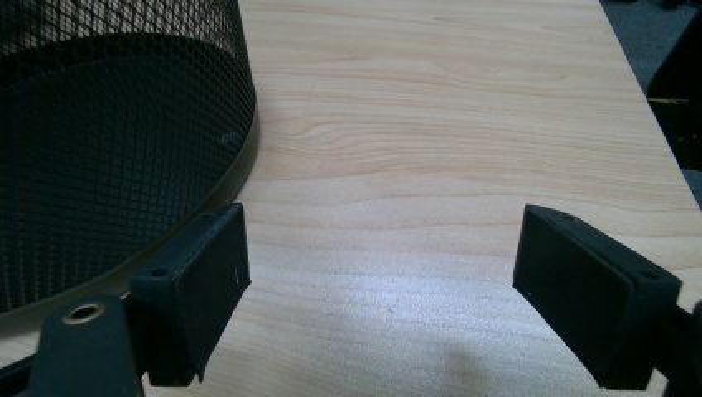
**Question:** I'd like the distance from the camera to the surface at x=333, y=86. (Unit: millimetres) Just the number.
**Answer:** 214

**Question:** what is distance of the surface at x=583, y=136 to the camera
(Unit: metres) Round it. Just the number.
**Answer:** 0.18

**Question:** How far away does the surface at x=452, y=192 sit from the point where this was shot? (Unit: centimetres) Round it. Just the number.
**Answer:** 16

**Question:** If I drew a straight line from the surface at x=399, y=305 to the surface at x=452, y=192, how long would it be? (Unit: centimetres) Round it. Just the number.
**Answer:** 6

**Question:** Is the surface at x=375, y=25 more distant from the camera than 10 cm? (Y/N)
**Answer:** Y

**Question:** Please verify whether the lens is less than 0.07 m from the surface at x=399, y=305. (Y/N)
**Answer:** N

